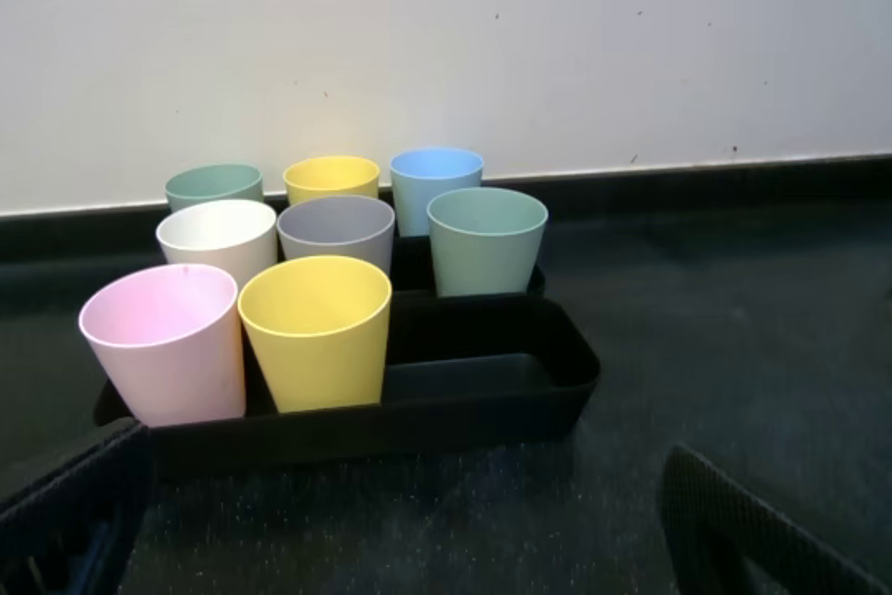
1. The pink cup: how wide (centimetres)? Digits only.
6.4
2. What's the camera's distance to the pink cup (centimetres)? Digits only.
23.1
